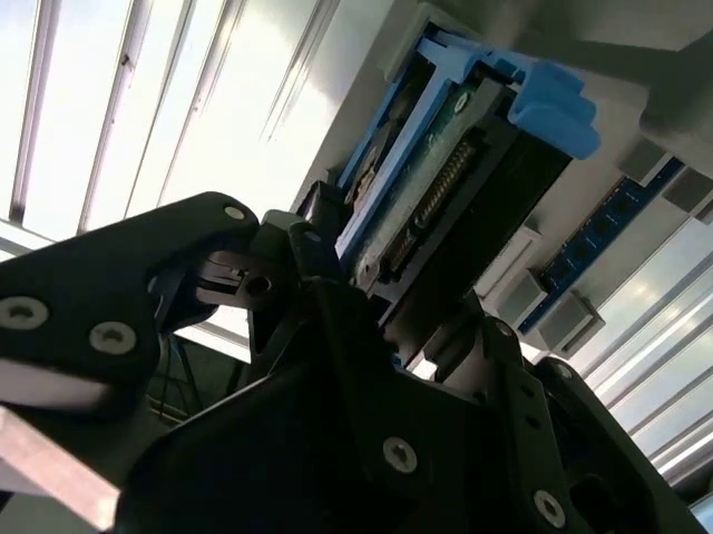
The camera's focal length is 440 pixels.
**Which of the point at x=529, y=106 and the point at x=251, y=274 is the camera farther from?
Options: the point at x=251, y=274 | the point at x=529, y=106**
the point at x=251, y=274

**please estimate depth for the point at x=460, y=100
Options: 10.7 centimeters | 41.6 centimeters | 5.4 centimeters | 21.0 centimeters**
10.7 centimeters

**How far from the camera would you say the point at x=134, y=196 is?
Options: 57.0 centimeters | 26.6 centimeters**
26.6 centimeters

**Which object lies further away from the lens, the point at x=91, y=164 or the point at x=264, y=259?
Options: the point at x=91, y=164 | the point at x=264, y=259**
the point at x=91, y=164

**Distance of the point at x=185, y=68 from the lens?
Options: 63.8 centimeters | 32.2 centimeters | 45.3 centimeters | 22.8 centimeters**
22.8 centimeters

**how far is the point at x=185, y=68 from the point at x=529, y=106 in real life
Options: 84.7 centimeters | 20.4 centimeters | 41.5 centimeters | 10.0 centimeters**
20.4 centimeters

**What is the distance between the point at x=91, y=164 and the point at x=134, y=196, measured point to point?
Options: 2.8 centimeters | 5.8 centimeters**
2.8 centimeters

